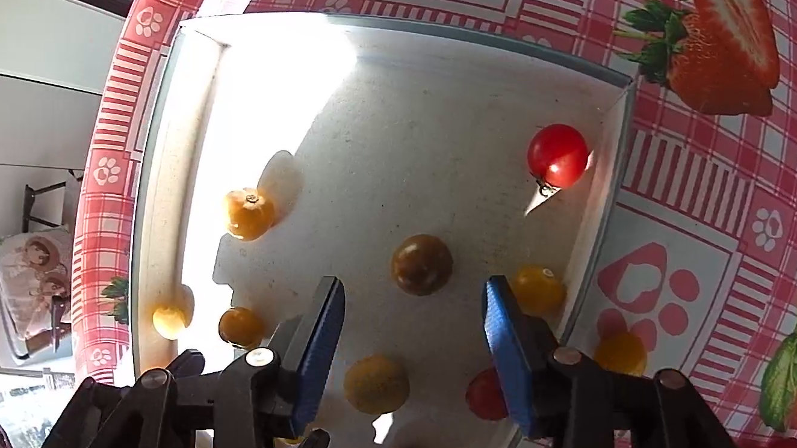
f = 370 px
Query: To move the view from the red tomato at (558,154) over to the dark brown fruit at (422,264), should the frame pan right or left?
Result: Left.
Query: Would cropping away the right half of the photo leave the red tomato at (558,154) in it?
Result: No.
